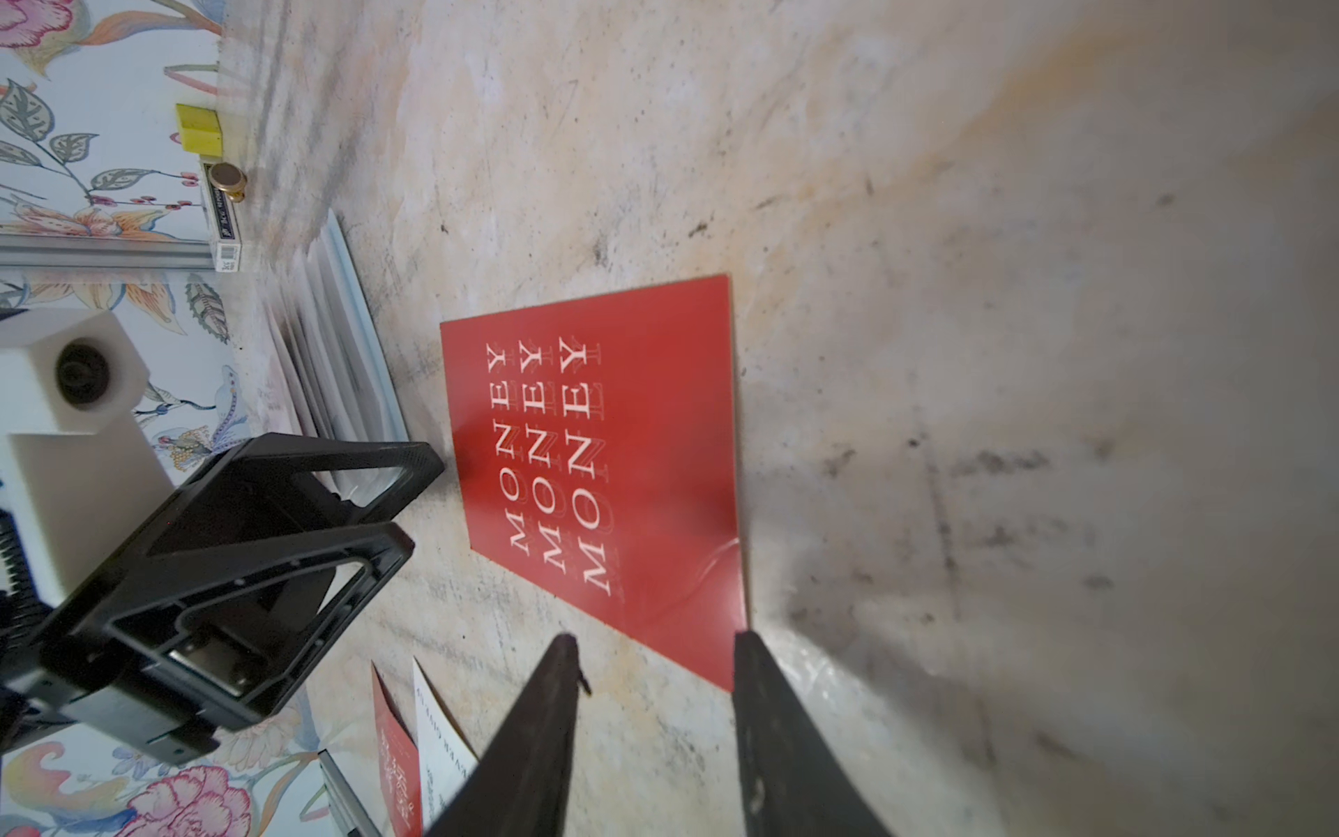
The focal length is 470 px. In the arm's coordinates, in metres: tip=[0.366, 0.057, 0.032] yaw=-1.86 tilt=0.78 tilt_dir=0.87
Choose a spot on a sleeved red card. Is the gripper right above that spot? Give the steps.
Sleeved red card: pixel (588, 388)
Going straight down, the gripper lands at: (722, 614)
Error right in the picture ≈ -0.048 m
Error up in the picture ≈ 0.046 m
Picture right, in the arm's axes = (cos(yaw), sin(yaw)) = (cos(-1.86), sin(-1.86)) = (-0.285, -0.958)
Picture up, in the arm's axes = (-sin(yaw), cos(yaw)) = (0.958, -0.285)
Move = error right × picture right + error up × picture up = -0.048 × (-0.285, -0.958) + 0.046 × (0.958, -0.285) = (0.058, 0.033) m
Target = tip + move = (0.366, 0.057) + (0.058, 0.033) = (0.424, 0.090) m
Length of the move = √(0.058² + 0.033²) = 0.067 m
Lined up (within 0.02 m)? 0.067 ≥ 0.02, so no
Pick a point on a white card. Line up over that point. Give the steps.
White card: pixel (448, 762)
Going straight down, the gripper lands at: (722, 614)
Error right in the picture ≈ -0.180 m
Error up in the picture ≈ -0.169 m
Picture right, in the arm's axes = (cos(yaw), sin(yaw)) = (cos(-1.86), sin(-1.86)) = (-0.285, -0.958)
Picture up, in the arm's axes = (-sin(yaw), cos(yaw)) = (0.958, -0.285)
Move = error right × picture right + error up × picture up = -0.180 × (-0.285, -0.958) + (-0.169) × (0.958, -0.285) = (-0.111, 0.221) m
Target = tip + move = (0.366, 0.057) + (-0.111, 0.221) = (0.255, 0.278) m
Length of the move = √((-0.111)² + 0.221²) = 0.247 m
Already lined up (within 0.02 m)? 0.247 ≥ 0.02, so no
